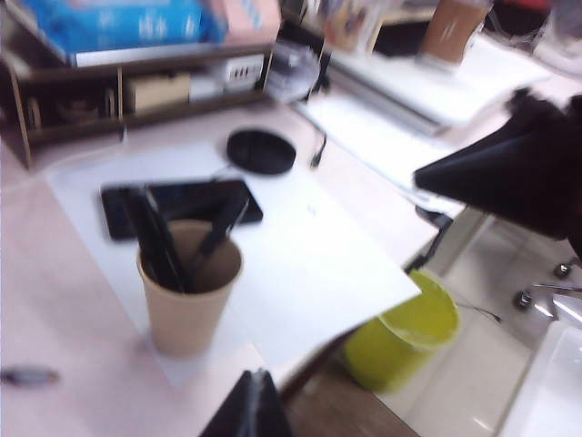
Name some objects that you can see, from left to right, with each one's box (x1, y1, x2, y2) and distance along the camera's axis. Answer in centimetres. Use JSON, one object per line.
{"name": "gray pen", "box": [0, 365, 59, 386], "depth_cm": 29.8}
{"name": "dark wooden desk shelf", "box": [0, 15, 273, 168], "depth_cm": 40.5}
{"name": "blue plastic package", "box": [23, 0, 225, 54], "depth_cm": 41.5}
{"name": "white paper sheet", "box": [48, 144, 418, 384], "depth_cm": 45.1}
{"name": "black smartphone", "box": [101, 179, 263, 240], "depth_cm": 48.0}
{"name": "black marker", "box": [119, 188, 194, 293], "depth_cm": 29.8}
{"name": "beige paper cup", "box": [137, 220, 243, 356], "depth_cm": 30.8}
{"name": "black marker", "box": [186, 189, 249, 278], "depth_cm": 31.0}
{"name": "pink box", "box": [206, 0, 281, 44], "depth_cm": 55.1}
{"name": "white power strip", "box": [215, 55, 265, 88], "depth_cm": 60.9}
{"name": "black round lid", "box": [226, 129, 296, 175], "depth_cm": 60.0}
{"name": "clear plastic container", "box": [266, 39, 320, 103], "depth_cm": 67.1}
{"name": "yellow-green trash bin", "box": [345, 271, 459, 391], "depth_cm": 108.2}

